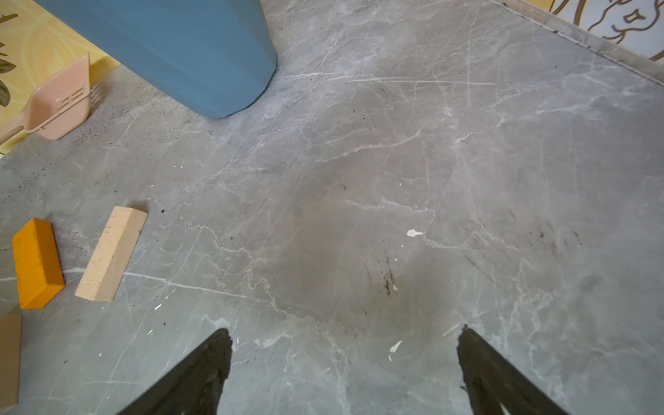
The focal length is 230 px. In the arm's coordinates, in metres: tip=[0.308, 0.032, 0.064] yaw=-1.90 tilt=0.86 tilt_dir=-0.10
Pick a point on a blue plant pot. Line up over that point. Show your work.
Blue plant pot: at (179, 46)
Where the gripper would land: (363, 328)
Error right in the image ~ -0.113 m
Error up in the image ~ 0.170 m
Image right, in the arm's axes = (cos(yaw), sin(yaw)) = (cos(-1.90), sin(-1.90)) = (-0.323, -0.946)
Image up, in the arm's axes = (-sin(yaw), cos(yaw)) = (0.946, -0.323)
Move = error right * image right + error up * image up = -0.113 * (-0.323, -0.946) + 0.170 * (0.946, -0.323) = (0.197, 0.052) m
Target = tip + move = (0.308, 0.032) + (0.197, 0.052) = (0.505, 0.084) m
Distance to move = sqrt(0.197**2 + 0.052**2) = 0.204 m
Already lined up (within 0.02 m)? 0.204 >= 0.02, so no
